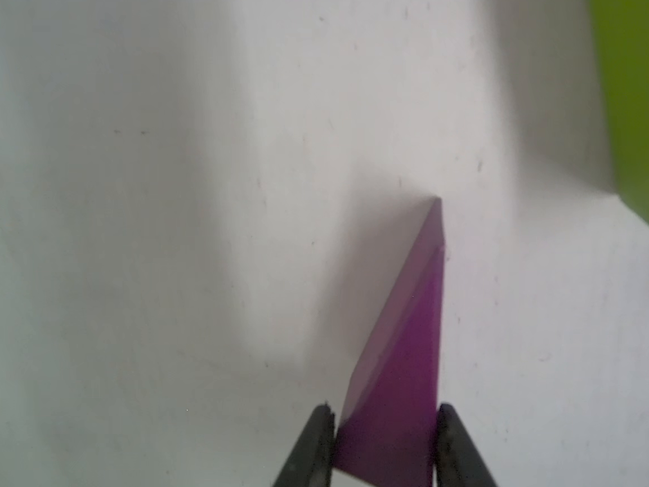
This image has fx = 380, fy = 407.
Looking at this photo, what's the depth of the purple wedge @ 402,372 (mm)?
About 86 mm.
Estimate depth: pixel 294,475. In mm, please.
It's roughly 76 mm from the lens.
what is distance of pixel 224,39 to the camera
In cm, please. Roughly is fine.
9 cm, roughly.
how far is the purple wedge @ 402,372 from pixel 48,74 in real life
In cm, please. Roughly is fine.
Looks like 12 cm.
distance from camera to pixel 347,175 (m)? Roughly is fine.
It's 0.10 m away.
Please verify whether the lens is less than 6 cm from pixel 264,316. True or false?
false
